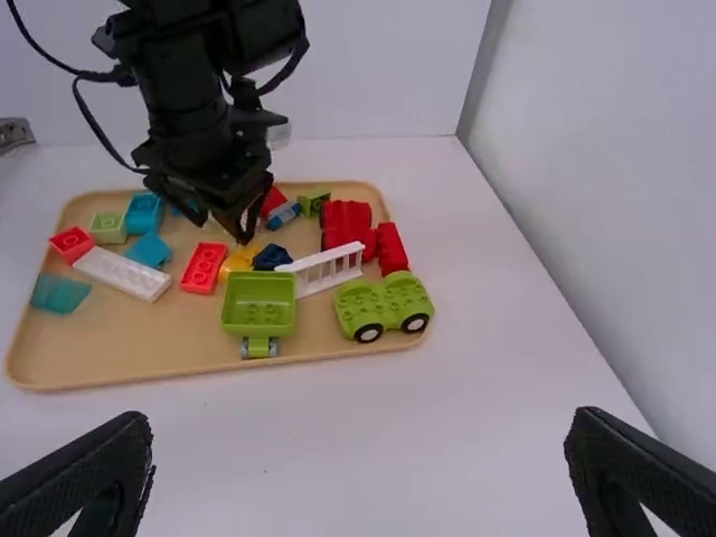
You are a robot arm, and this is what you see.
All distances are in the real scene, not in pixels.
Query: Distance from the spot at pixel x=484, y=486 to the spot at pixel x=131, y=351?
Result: Approx. 32.6cm.
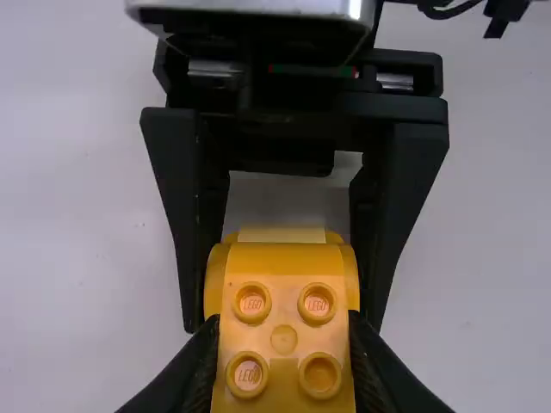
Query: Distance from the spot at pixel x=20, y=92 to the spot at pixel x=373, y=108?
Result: Approx. 24.1cm.
